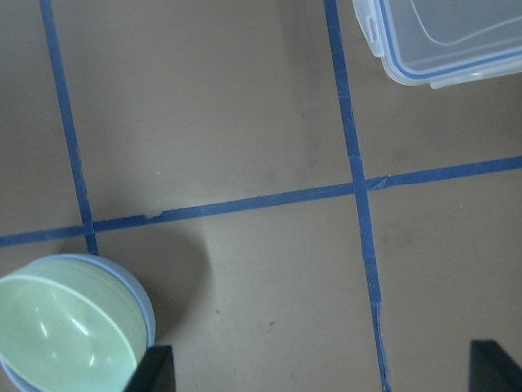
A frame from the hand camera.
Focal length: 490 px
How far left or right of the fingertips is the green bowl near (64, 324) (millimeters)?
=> 203 to the left
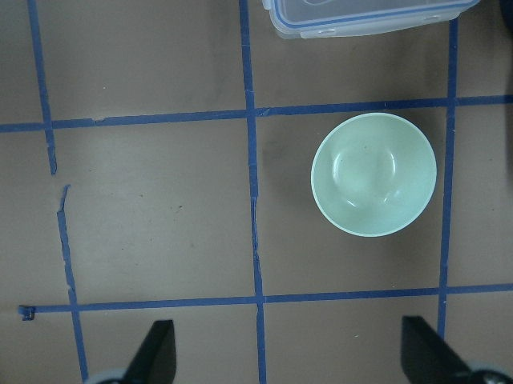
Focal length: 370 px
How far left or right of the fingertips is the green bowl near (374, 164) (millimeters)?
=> 128 to the right
